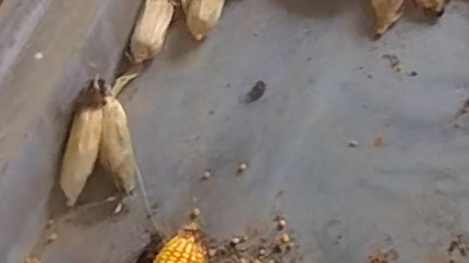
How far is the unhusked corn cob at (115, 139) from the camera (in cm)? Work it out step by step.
Endpoints: (109, 95), (125, 193)
Real size ≈ 17.2 cm
Size in the image = √((125 - 109)² + (193 - 95)²) = 99 px
Focal length ≈ 620 px
Distance from the camera = focal length × real size / size in the image = 620 × 17.2 / 99 = 107.7 cm
